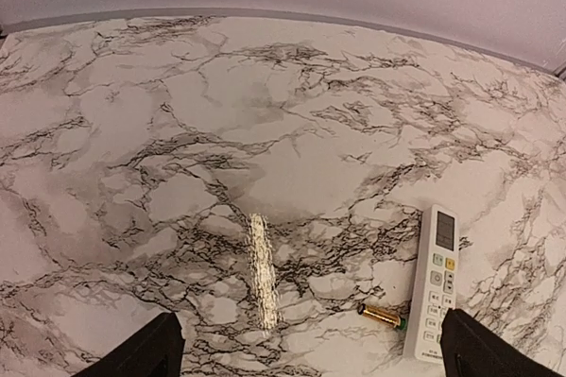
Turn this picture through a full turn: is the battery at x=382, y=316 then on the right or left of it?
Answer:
right
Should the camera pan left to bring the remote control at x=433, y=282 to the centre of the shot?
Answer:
no
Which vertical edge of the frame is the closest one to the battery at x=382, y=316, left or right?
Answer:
right
